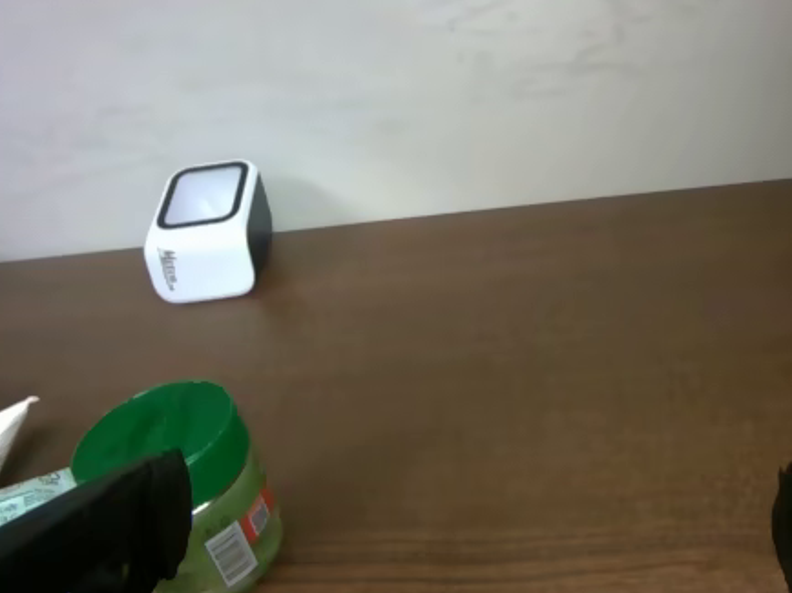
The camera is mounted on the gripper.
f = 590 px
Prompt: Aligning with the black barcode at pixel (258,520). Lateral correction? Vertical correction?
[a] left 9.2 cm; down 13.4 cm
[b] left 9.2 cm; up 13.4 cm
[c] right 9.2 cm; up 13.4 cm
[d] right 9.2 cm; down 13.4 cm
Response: [a]

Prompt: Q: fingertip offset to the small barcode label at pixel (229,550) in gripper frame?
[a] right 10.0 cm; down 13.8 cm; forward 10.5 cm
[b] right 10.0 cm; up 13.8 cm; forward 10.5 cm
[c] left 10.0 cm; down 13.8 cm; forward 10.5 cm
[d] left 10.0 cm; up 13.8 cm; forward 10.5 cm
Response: [c]

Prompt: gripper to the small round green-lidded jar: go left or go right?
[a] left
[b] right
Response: [a]

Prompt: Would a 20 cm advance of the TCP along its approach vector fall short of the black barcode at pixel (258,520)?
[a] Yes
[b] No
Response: [b]

